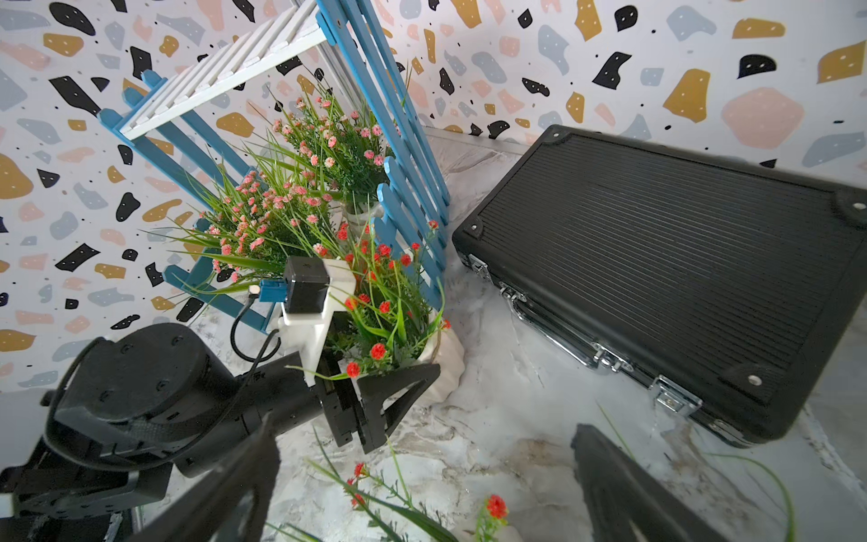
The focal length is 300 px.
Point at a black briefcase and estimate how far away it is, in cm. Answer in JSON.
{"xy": [682, 264], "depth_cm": 25.0}
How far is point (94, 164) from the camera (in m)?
0.495
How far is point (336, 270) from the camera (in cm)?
21.7
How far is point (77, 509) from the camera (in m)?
0.200
